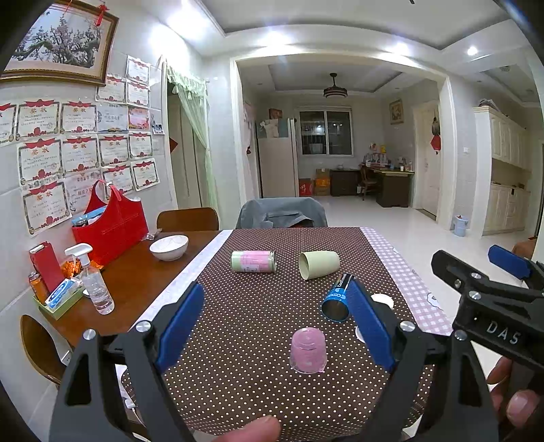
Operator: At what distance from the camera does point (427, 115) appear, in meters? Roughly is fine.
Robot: 2.66 m.
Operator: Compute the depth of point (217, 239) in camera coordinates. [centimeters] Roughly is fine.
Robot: 90 cm.
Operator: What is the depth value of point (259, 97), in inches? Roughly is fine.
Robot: 152 in.
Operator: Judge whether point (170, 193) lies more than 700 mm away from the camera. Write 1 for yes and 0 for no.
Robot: 1
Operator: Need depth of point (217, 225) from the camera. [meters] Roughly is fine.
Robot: 1.16 m.
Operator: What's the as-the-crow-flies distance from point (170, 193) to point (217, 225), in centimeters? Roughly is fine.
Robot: 76 cm.
